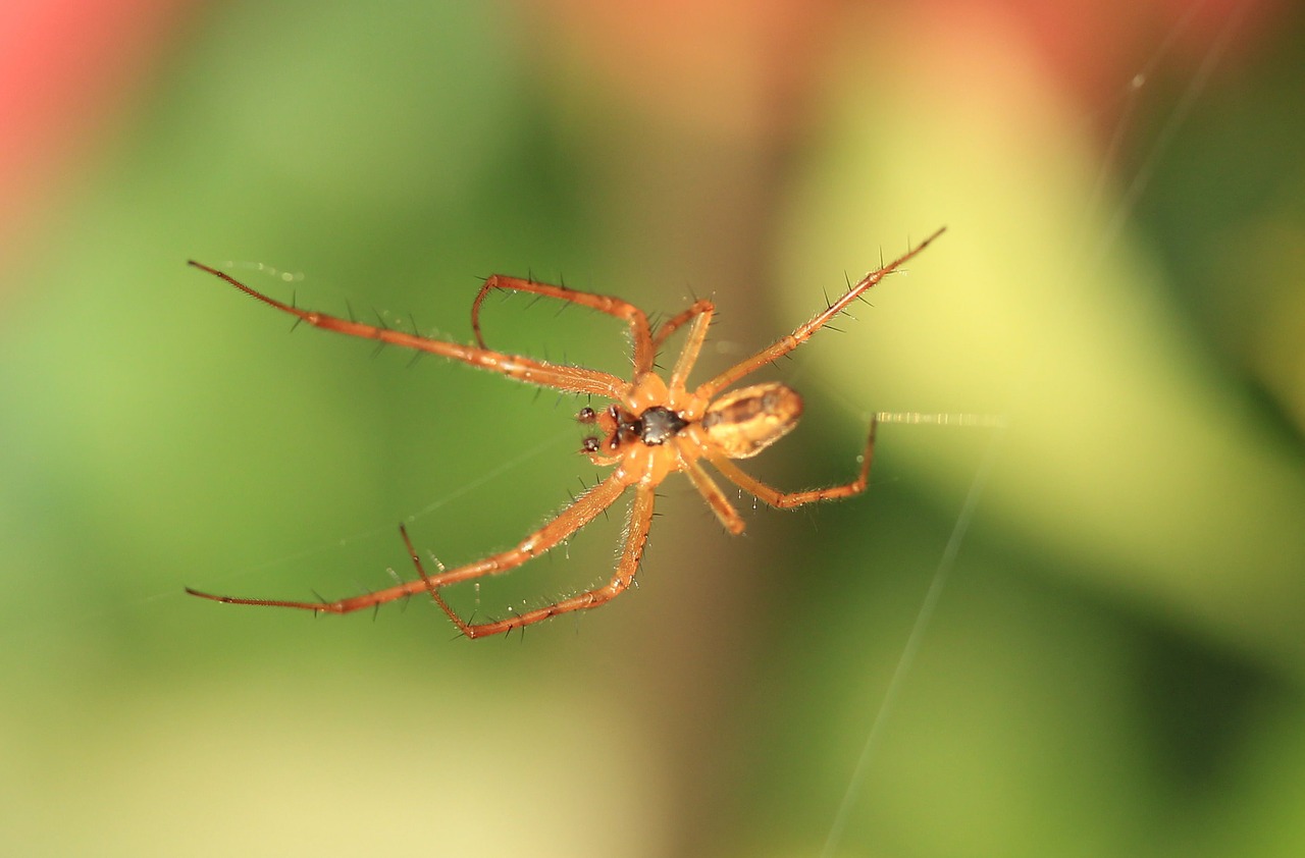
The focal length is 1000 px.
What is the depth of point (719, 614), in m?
0.04
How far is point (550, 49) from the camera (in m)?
0.04
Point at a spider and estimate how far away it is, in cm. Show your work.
Position in the image: (620, 443)
Edge pixels: (187, 590), (938, 234)
Span in pixels = √((938 - 187)² + (590 - 234)²) = 831 px
Actual span ≈ 2.6 cm
Distance from the camera = focal length × actual span / span in pixels = 1000 × 2.6 / 831 = 3.1 cm
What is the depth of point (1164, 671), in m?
0.03
